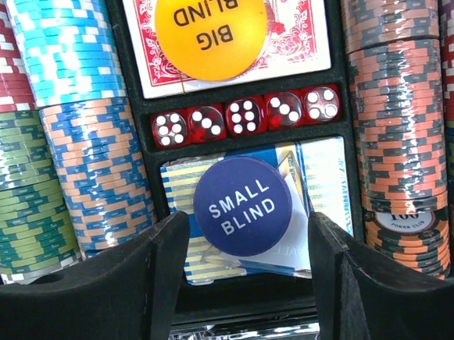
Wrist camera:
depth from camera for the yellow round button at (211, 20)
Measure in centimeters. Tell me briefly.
Estimated at 14.4 centimeters.

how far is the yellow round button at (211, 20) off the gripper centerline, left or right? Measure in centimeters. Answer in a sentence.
I'd say 1.4 centimeters left.

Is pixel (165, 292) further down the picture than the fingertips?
Yes.

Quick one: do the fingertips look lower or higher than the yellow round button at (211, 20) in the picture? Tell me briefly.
In the picture, the fingertips appear lower than the yellow round button at (211, 20).

